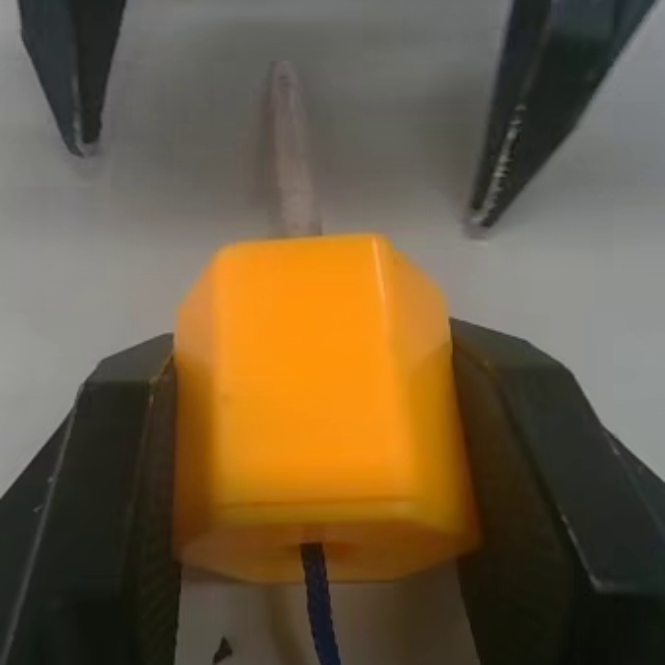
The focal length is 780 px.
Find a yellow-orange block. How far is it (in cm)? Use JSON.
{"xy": [317, 414], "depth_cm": 7.3}
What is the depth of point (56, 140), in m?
0.122
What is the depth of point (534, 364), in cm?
7.8
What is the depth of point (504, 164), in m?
0.100
